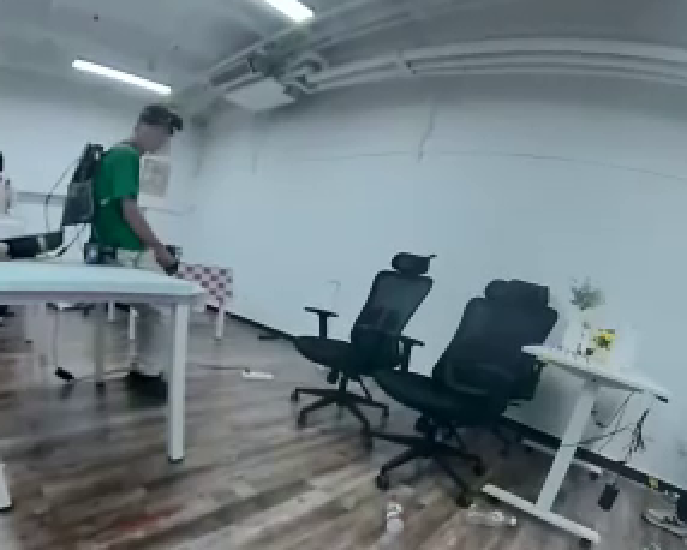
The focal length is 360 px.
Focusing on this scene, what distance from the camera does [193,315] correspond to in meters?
4.680

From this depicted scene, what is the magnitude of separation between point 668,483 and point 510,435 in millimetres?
1207

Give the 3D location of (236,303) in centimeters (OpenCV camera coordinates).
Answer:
(-142.1, 34.3, 488.7)

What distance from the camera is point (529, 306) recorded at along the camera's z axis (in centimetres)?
200.1

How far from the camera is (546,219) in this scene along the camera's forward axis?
2.528m

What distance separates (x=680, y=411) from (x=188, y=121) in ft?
22.857

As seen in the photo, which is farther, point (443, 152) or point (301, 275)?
point (301, 275)

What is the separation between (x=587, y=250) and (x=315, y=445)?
2.218 meters

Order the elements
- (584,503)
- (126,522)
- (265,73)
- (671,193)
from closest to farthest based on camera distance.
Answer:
(126,522) < (584,503) < (671,193) < (265,73)

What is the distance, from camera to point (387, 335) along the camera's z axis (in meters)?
1.850

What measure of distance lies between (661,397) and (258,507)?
158.1cm

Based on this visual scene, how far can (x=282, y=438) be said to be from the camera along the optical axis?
172.2 centimetres

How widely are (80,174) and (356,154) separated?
2.647 metres

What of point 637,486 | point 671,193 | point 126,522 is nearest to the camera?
point 126,522

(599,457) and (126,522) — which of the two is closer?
(126,522)

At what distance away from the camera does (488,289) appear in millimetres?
2022

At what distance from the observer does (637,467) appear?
175.4 cm

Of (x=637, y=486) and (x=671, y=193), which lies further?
(x=671, y=193)

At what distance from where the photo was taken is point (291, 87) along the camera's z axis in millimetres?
4085

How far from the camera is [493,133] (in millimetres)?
2938

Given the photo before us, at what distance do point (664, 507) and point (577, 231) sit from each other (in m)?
1.974

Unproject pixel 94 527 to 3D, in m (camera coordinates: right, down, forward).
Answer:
(-0.838, 0.726, 0.873)

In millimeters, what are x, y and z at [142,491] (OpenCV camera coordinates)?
(-775, 735, 1111)
